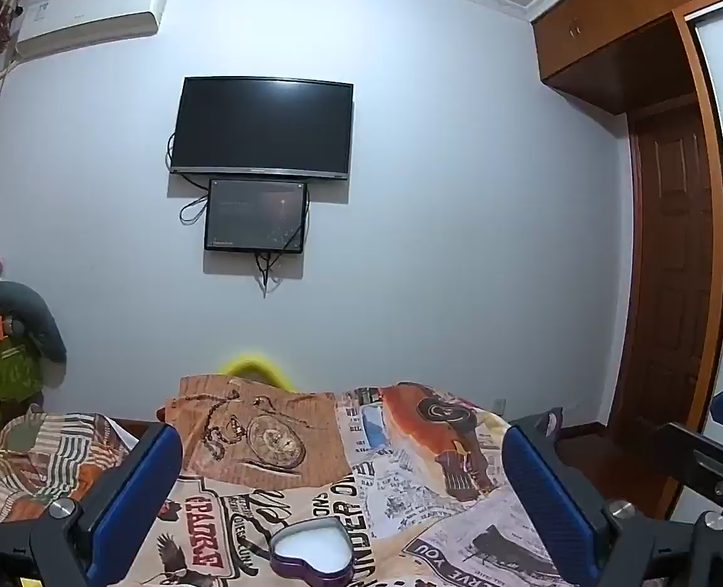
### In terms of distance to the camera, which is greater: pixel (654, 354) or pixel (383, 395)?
pixel (654, 354)

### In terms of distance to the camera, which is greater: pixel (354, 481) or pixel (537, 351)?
pixel (537, 351)

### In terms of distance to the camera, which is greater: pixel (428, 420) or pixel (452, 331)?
pixel (452, 331)

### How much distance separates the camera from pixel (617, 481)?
about 1.49 metres

